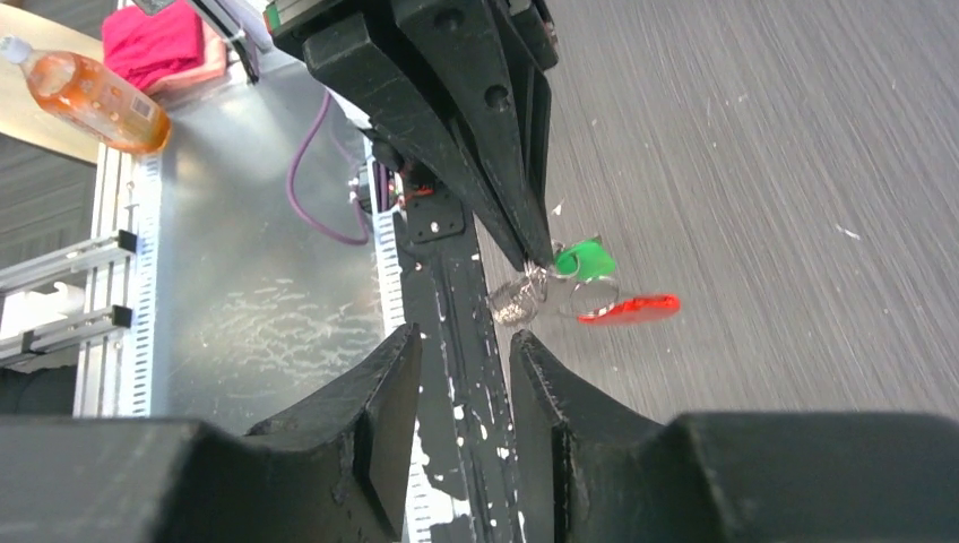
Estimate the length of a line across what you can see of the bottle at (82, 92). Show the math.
Physical size: about 9.2 cm
Edges: (66, 121), (99, 62)
Size in pixels = sqrt((99 - 66)^2 + (121 - 62)^2) = 68 px
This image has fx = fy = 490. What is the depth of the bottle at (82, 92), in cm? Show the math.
Distance = focal length * physical size / size in pixels = 490 * 9.2 / 68 = 66.3 cm
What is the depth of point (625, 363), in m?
0.504
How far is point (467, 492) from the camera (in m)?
0.504
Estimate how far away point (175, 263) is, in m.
0.689
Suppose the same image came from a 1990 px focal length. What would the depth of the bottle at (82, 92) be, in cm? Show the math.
Distance = focal length * physical size / size in pixels = 1990 * 9.2 / 68 = 269.2 cm
